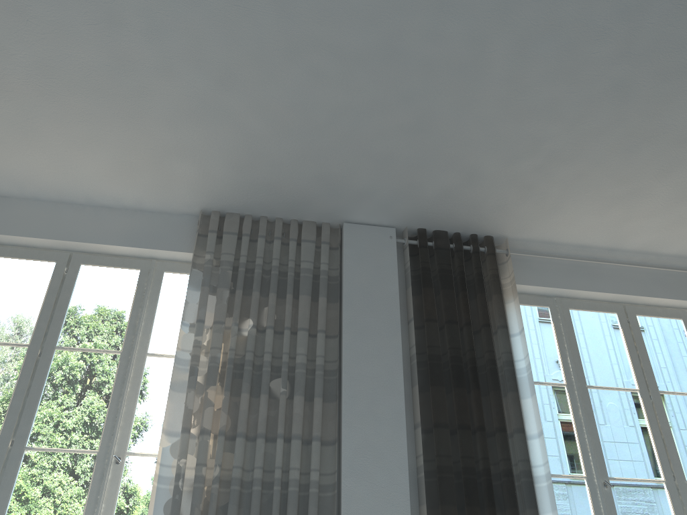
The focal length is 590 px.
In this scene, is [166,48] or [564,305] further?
[564,305]

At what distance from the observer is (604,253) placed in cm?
451

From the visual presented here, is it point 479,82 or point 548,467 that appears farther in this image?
point 548,467

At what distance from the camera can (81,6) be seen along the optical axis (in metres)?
2.83

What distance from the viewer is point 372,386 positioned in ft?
11.6

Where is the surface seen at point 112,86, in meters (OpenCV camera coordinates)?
(-1.25, -0.97, 3.22)

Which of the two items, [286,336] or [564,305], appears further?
[564,305]

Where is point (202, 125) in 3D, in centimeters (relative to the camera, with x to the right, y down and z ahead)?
(-82, -81, 345)

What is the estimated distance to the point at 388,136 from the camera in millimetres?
3516

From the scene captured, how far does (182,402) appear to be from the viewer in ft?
11.1

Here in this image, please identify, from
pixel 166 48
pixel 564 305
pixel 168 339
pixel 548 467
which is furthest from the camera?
pixel 564 305

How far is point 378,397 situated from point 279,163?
1550 millimetres

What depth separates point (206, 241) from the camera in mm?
4028

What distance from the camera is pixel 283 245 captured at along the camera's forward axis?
412 cm

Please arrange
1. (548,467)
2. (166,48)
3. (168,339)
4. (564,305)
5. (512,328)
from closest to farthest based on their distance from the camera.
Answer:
(166,48) < (548,467) < (168,339) < (512,328) < (564,305)

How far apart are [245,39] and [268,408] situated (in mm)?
2013

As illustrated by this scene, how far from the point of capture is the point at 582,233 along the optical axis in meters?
4.30

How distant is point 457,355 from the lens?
3.74 meters

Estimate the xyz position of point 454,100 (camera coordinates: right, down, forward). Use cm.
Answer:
(61, -91, 329)

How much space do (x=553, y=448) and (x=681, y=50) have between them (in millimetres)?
2393

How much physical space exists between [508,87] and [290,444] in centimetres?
230

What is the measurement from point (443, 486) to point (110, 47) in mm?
2907

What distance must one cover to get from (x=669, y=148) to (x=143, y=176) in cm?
326
